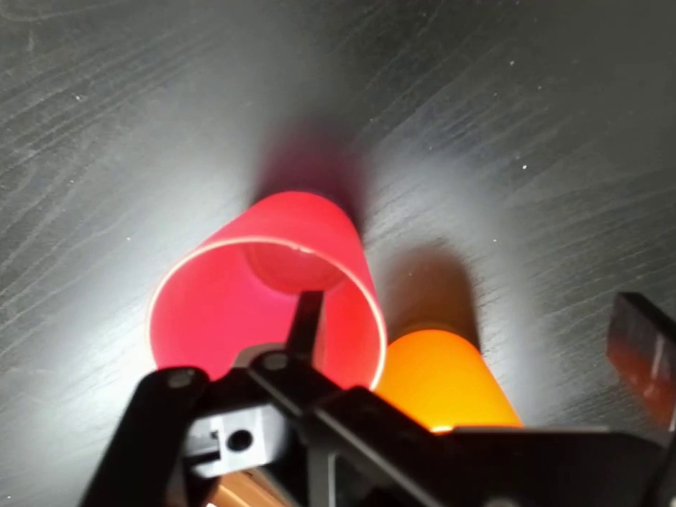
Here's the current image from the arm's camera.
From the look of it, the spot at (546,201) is 9 in from the camera.
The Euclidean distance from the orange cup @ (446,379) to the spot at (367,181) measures 4 in.
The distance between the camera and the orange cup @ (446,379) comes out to 9 in.
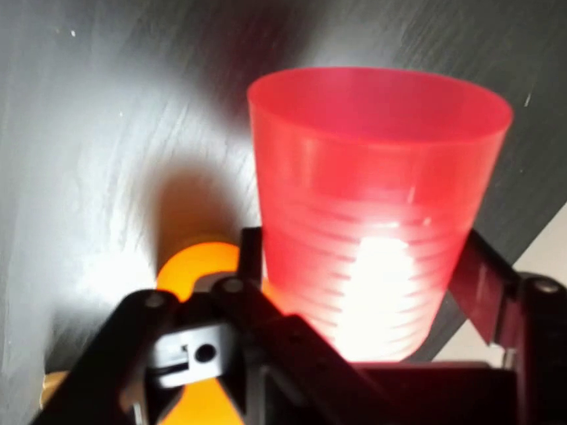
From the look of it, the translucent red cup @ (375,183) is 5 in from the camera.
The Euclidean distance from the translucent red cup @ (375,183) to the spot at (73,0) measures 6 in.
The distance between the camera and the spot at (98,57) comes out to 8 in.
